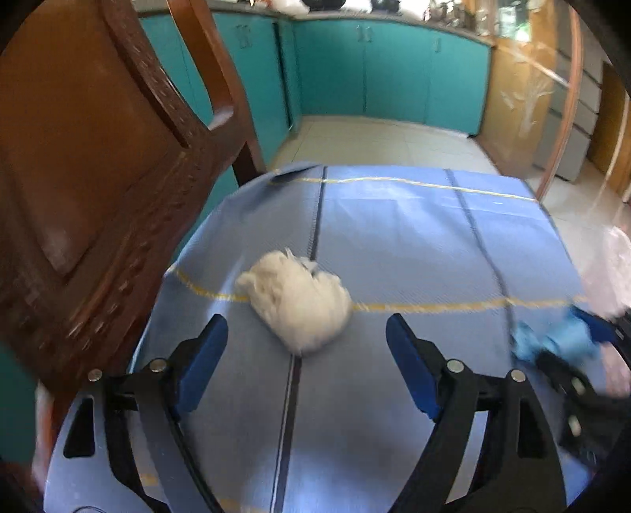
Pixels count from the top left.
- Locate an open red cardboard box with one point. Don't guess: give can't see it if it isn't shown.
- can't see it
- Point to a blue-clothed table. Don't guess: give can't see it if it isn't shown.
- [394, 221]
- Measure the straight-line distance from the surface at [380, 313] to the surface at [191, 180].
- About 15.9cm apart.
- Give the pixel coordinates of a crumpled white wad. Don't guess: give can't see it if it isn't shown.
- [299, 302]
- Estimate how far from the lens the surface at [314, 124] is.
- About 141.0cm from the camera.
